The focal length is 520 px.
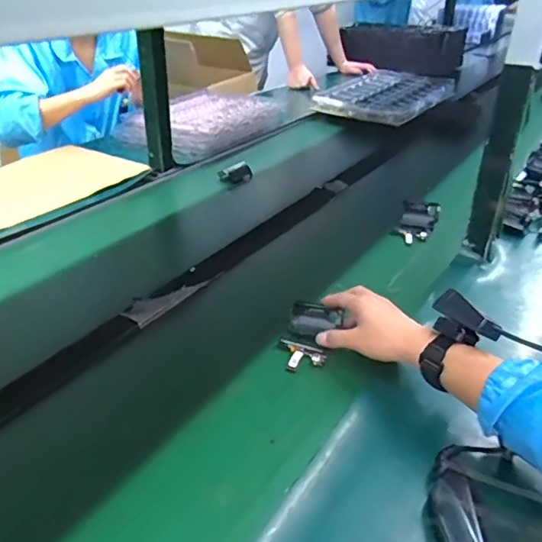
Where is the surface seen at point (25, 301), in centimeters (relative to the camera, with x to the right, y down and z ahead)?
(-35.6, 4.4, 76.0)

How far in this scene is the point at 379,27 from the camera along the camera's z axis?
2.212m

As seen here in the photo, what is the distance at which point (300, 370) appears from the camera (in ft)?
2.099

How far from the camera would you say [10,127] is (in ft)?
3.954

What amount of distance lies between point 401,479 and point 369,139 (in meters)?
1.029

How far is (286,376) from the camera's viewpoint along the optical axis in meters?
0.632

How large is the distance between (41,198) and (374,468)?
0.843 m

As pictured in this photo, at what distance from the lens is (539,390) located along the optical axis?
17.33 inches

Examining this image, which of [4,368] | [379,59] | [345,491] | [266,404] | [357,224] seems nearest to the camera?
[345,491]

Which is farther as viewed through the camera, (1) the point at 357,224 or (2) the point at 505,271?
(1) the point at 357,224

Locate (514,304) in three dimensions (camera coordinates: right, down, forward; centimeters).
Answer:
(35.4, 4.8, 76.2)

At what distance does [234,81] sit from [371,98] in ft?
2.016

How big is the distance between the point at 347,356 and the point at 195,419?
0.645ft

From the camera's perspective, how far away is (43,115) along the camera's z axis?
1.262 meters

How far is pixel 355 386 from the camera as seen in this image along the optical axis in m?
0.605

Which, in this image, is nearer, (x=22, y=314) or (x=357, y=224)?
(x=22, y=314)

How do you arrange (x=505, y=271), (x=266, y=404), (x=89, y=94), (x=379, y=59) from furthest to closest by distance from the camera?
(x=379, y=59) → (x=89, y=94) → (x=505, y=271) → (x=266, y=404)

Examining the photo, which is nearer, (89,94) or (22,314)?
(22,314)

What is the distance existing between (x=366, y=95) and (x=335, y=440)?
4.229 ft

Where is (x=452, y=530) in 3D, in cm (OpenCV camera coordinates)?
(15.0, 21.4, 43.2)

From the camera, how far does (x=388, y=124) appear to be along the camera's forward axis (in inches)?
55.18

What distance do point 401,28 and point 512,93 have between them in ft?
5.722

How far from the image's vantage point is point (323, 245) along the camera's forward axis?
89.0 centimetres
